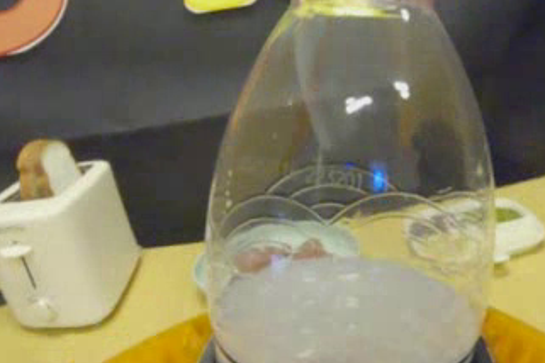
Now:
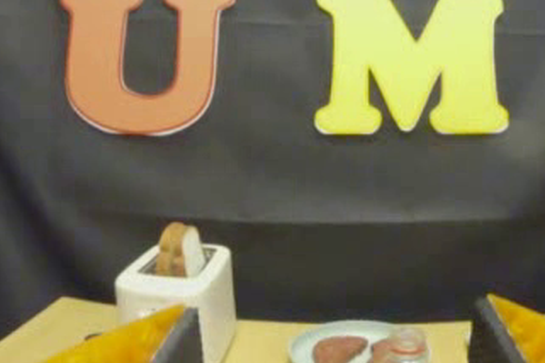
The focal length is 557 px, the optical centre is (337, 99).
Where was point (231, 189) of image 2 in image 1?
[108, 96]
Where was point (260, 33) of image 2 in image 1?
out of view
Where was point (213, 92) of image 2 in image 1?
out of view
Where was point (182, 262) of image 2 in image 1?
[47, 181]
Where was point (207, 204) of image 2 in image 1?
[85, 119]
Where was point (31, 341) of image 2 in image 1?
out of view
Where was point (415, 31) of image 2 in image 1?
out of view
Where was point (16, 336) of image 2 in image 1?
out of view
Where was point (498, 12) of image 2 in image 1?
out of view
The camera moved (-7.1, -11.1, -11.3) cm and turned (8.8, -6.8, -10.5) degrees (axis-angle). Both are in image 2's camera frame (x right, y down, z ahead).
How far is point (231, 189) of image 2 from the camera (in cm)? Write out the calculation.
Match in image 1: (108, 96)
Lens distortion: too large to triangulate
Depth: about 91.3 cm
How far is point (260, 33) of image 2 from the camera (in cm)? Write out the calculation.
Match in image 1: out of view, so can't triangulate
Depth: about 95.8 cm
